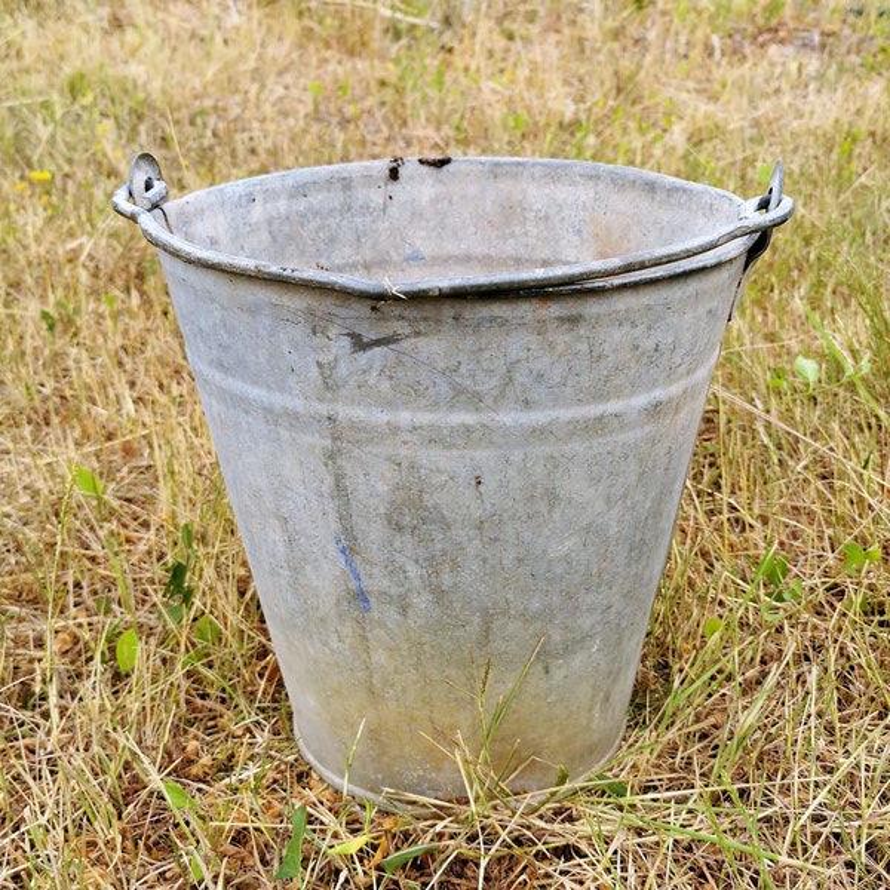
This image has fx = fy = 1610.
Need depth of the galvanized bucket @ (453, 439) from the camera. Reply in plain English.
The galvanized bucket @ (453, 439) sits 30.4 inches from the camera.
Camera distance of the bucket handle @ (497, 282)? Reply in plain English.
Along the camera's viewing axis, the bucket handle @ (497, 282) is 27.9 inches out.
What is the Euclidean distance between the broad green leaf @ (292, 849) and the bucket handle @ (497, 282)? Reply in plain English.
Straight-line distance, the broad green leaf @ (292, 849) to the bucket handle @ (497, 282): 12.8 inches.
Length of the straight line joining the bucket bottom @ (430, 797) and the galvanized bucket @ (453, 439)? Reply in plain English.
The vector from the bucket bottom @ (430, 797) to the galvanized bucket @ (453, 439) has a length of 9.6 inches.
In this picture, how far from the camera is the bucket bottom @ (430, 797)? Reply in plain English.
Relative to the camera, the bucket bottom @ (430, 797) sits at a depth of 35.8 inches.
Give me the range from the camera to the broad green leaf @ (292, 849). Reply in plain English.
In this image, the depth of the broad green leaf @ (292, 849) is roughly 32.9 inches.
